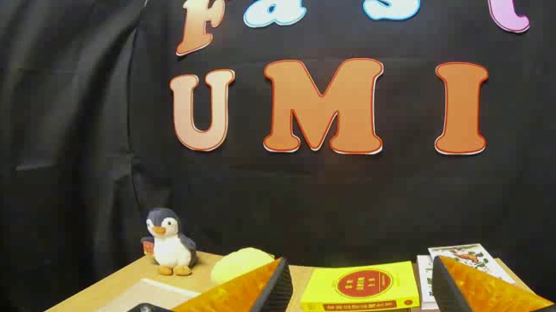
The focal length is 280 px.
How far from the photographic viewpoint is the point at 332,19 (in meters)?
0.80

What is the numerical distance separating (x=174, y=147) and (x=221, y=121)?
0.866 ft

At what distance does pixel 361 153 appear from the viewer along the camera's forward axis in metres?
0.79

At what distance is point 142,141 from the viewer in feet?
3.77

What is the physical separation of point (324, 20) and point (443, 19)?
38.6 centimetres

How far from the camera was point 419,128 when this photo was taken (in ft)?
2.37

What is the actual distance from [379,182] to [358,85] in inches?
13.22

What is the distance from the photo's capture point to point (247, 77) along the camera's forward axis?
0.92 metres

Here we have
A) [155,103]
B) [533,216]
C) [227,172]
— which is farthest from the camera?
[155,103]

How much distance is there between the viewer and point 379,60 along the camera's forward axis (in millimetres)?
750

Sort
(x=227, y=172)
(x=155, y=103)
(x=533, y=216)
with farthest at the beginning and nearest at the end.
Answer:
(x=155, y=103), (x=227, y=172), (x=533, y=216)

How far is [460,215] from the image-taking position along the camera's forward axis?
0.69 metres

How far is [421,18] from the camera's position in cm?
69.0

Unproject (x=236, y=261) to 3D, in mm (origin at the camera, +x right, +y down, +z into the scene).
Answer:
(-115, 283, 628)

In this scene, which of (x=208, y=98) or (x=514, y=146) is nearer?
(x=514, y=146)

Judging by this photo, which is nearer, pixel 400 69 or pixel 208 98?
pixel 400 69

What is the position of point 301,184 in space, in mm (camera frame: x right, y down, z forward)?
(72, 103, 874)

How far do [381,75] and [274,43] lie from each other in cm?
37.9

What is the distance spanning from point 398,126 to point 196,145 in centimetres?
71.7

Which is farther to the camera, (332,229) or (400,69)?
(332,229)

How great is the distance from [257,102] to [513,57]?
0.85 m

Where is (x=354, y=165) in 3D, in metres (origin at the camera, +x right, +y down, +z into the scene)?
(0.225, 0.034, 0.804)

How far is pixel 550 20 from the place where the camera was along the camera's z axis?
496 mm
